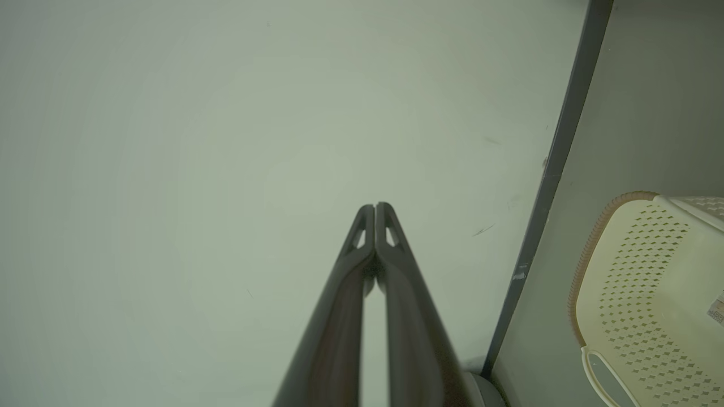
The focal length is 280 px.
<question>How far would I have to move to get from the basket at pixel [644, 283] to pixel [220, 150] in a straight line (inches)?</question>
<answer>I'd say 28.9 in.</answer>
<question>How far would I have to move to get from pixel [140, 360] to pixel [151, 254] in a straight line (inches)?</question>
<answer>I'd say 18.4 in.</answer>
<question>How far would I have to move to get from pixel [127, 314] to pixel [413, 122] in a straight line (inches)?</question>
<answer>I'd say 33.2 in.</answer>
